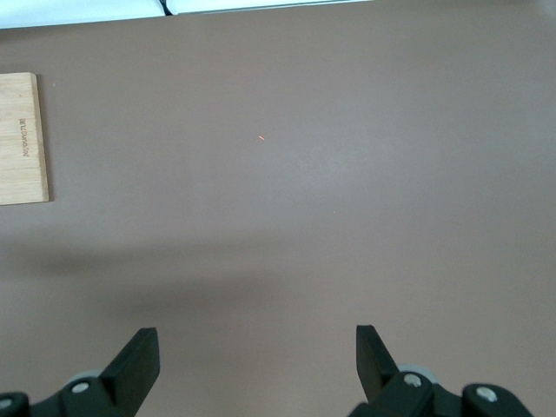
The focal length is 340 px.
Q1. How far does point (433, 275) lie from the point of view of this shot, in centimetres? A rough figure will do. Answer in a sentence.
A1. From where the picture was taken, point (433, 275) is about 64cm away.

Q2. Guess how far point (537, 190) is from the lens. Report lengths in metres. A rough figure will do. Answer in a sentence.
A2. The camera is separated from point (537, 190) by 0.63m.

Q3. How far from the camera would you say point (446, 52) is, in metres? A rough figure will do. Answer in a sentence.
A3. Along the camera's viewing axis, point (446, 52) is 0.62m out.

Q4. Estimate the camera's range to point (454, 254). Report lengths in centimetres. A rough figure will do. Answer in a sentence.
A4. Measured from the camera, point (454, 254) is 64cm away.

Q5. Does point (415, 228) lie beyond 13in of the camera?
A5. Yes

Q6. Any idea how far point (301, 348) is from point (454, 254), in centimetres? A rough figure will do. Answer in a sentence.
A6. Point (301, 348) and point (454, 254) sit about 35cm from each other.

